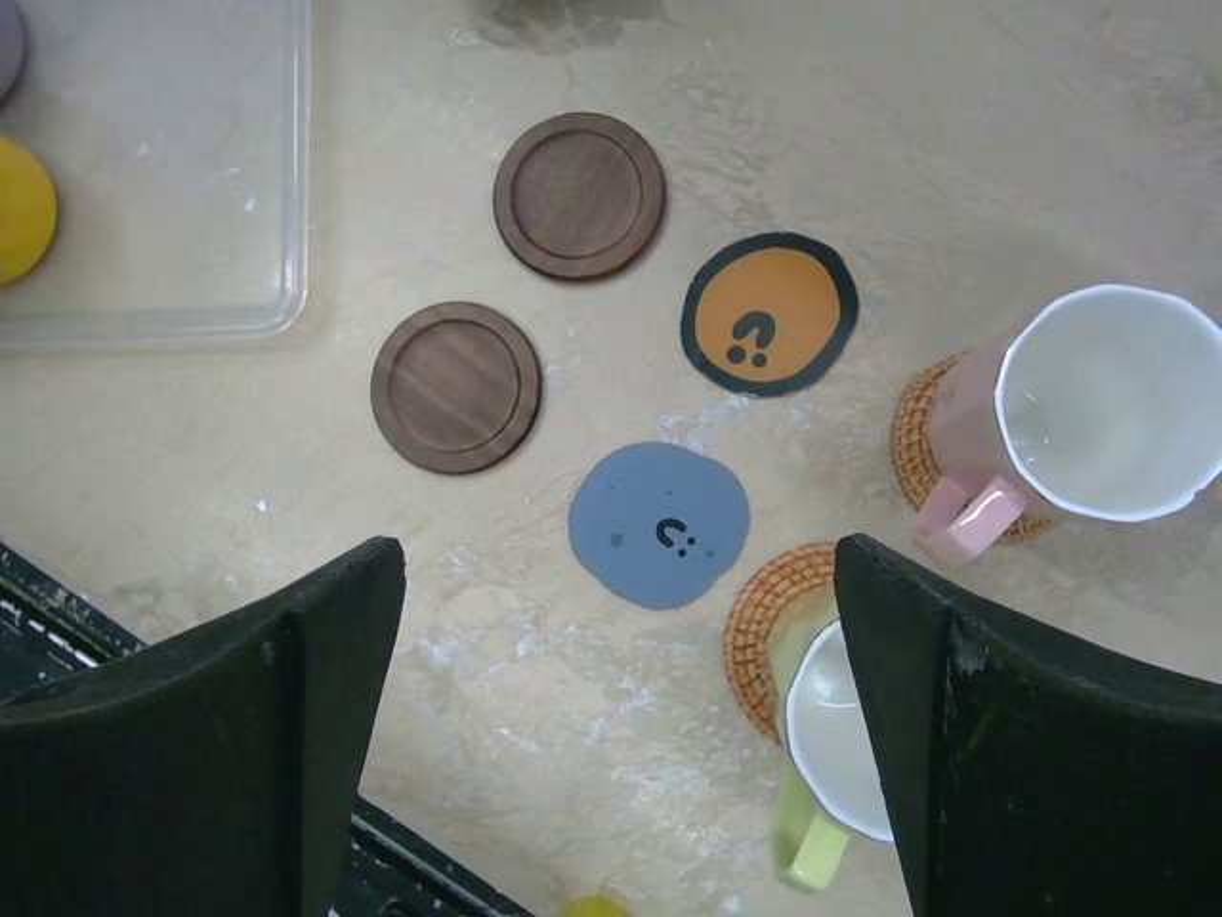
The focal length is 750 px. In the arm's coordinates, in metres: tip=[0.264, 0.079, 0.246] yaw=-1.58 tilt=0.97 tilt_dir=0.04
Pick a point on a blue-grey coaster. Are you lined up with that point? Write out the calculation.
Blue-grey coaster: at (659, 514)
Spot straight below the gripper: (657, 535)
Offset right in the picture ≈ 0.001 m
Offset up in the picture ≈ 0.010 m
Picture right, in the arm's axes = (cos(yaw), sin(yaw)) = (cos(-1.58), sin(-1.58)) = (-0.009, -1.000)
Picture up, in the arm's axes = (-sin(yaw), cos(yaw)) = (1.000, -0.009)
Move = offset right · picture right + offset up · picture up = 0.001 · (-0.009, -1.000) + 0.010 · (1.000, -0.009) = (0.010, -0.001) m
New position = tip + move = (0.264, 0.079) + (0.010, -0.001) = (0.274, 0.078) m
Length of the move = √(0.010² + (-0.001)²) = 0.010 m
Lined up (within 0.02 m)? 0.010 < 0.02, so yes
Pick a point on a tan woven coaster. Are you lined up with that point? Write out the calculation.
Tan woven coaster: at (799, 572)
Spot straight below the gripper: (657, 535)
Offset right in the picture ≈ 0.070 m
Offset up in the picture ≈ -0.018 m
Picture right, in the arm's axes = (cos(yaw), sin(yaw)) = (cos(-1.58), sin(-1.58)) = (-0.009, -1.000)
Picture up, in the arm's axes = (-sin(yaw), cos(yaw)) = (1.000, -0.009)
Move = offset right · picture right + offset up · picture up = 0.070 · (-0.009, -1.000) + (-0.018) · (1.000, -0.009) = (-0.019, -0.070) m
New position = tip + move = (0.264, 0.079) + (-0.019, -0.070) = (0.245, 0.009) m
Length of the move = √((-0.019)² + (-0.070)²) = 0.073 m
Lined up (within 0.02 m)? 0.073 ≥ 0.02, so no
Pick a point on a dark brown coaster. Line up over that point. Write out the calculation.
Dark brown coaster: at (579, 195)
Spot straight below the gripper: (657, 535)
Offset right in the picture ≈ -0.039 m
Offset up in the picture ≈ 0.176 m
Picture right, in the arm's axes = (cos(yaw), sin(yaw)) = (cos(-1.58), sin(-1.58)) = (-0.009, -1.000)
Picture up, in the arm's axes = (-sin(yaw), cos(yaw)) = (1.000, -0.009)
Move = offset right · picture right + offset up · picture up = -0.039 · (-0.009, -1.000) + 0.176 · (1.000, -0.009) = (0.176, 0.037) m
New position = tip + move = (0.264, 0.079) + (0.176, 0.037) = (0.440, 0.116) m
Length of the move = √(0.176² + 0.037²) = 0.180 m
Lined up already (within 0.02 m)? 0.180 ≥ 0.02, so no
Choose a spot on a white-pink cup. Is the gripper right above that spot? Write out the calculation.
White-pink cup: at (1083, 415)
Spot straight below the gripper: (657, 535)
Offset right in the picture ≈ 0.191 m
Offset up in the picture ≈ 0.052 m
Picture right, in the arm's axes = (cos(yaw), sin(yaw)) = (cos(-1.58), sin(-1.58)) = (-0.009, -1.000)
Picture up, in the arm's axes = (-sin(yaw), cos(yaw)) = (1.000, -0.009)
Move = offset right · picture right + offset up · picture up = 0.191 · (-0.009, -1.000) + 0.052 · (1.000, -0.009) = (0.050, -0.191) m
New position = tip + move = (0.264, 0.079) + (0.050, -0.191) = (0.314, -0.112) m
Length of the move = √(0.050² + (-0.191)²) = 0.197 m
Lined up (within 0.02 m)? 0.197 ≥ 0.02, so no
